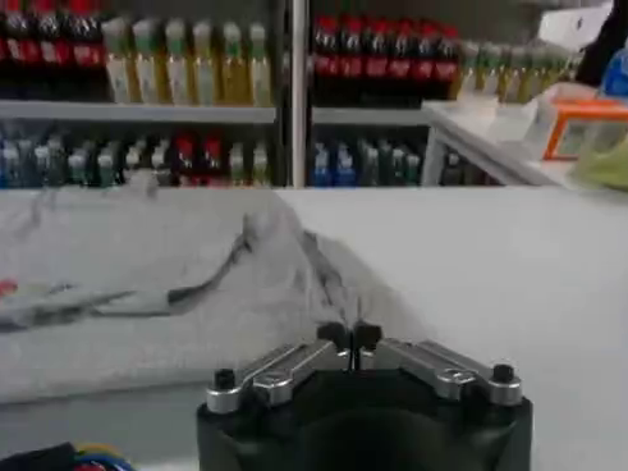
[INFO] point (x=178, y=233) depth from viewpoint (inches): 16.2
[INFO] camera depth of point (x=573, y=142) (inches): 27.5
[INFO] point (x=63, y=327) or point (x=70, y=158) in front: point (x=63, y=327)
